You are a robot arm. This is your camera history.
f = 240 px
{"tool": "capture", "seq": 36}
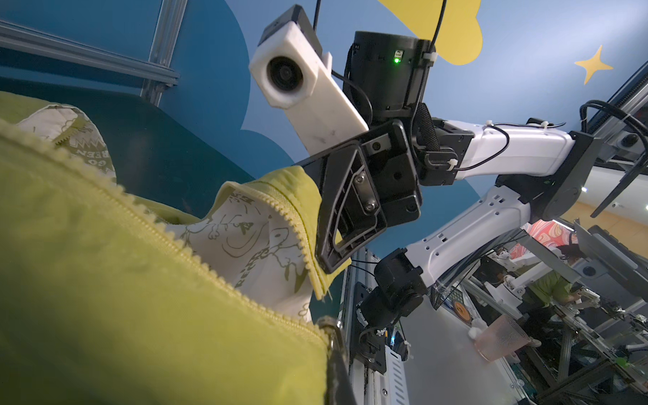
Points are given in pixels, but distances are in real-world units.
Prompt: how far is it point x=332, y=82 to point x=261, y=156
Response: 57.9 cm

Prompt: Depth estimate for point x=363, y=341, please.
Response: 39.6 cm

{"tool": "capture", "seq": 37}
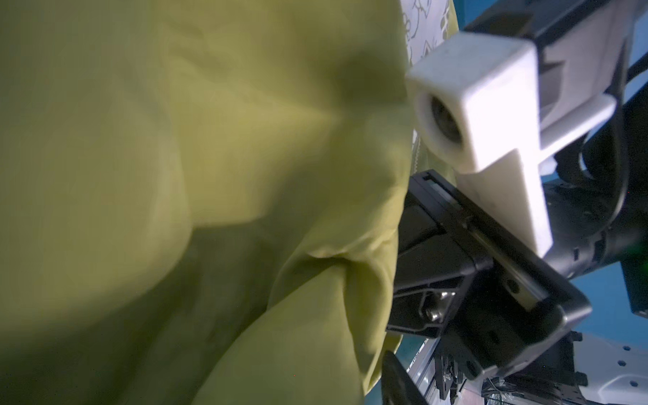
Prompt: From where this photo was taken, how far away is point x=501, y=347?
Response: 10.1 cm

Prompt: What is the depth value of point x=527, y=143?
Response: 7.5 cm

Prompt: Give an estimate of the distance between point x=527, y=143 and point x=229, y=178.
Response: 9.8 cm

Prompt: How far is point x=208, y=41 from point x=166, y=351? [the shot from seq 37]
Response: 9.6 cm

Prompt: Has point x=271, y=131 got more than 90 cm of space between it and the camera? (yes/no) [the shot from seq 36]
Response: no

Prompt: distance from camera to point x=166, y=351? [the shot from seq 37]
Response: 8.1 cm

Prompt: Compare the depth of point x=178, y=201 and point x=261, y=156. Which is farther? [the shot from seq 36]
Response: point x=261, y=156

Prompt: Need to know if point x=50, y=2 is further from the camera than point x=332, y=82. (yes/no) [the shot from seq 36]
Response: yes

